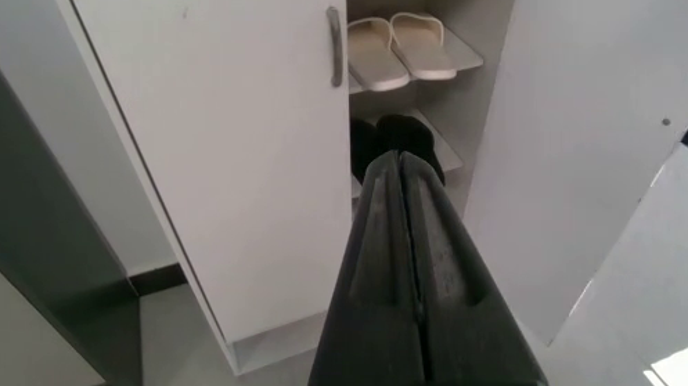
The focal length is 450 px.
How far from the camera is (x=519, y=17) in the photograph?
602 mm

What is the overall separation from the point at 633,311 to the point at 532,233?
19.60 inches

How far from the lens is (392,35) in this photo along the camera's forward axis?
69.0 centimetres

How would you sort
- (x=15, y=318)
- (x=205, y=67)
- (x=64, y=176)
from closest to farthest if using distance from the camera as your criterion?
(x=205, y=67), (x=15, y=318), (x=64, y=176)

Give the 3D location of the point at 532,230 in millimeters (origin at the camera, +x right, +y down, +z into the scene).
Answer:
(315, 62, 751)

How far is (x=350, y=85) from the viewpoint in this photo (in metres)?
0.636

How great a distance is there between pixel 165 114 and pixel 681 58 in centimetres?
54.1

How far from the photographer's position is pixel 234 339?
33.24 inches

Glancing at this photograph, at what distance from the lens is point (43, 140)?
2.508 feet

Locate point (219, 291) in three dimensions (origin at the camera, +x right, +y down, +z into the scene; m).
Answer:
(-0.194, 0.154, 0.725)

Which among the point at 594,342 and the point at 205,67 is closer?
the point at 205,67

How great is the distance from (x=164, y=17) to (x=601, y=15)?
47.0cm

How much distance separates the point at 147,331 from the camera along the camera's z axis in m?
1.031

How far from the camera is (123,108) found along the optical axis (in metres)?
0.461

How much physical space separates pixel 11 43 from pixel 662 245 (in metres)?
1.419

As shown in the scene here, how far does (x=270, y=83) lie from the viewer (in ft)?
1.660

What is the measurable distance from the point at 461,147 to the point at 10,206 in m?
0.701

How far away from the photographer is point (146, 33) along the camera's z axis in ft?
1.388

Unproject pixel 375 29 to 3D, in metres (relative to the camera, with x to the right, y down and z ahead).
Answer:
(0.049, -0.249, 0.690)

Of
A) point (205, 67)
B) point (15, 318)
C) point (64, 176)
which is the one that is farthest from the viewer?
point (64, 176)

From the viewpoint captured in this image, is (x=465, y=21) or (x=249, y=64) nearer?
(x=249, y=64)

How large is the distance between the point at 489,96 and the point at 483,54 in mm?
68

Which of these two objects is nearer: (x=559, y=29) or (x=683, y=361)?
(x=559, y=29)
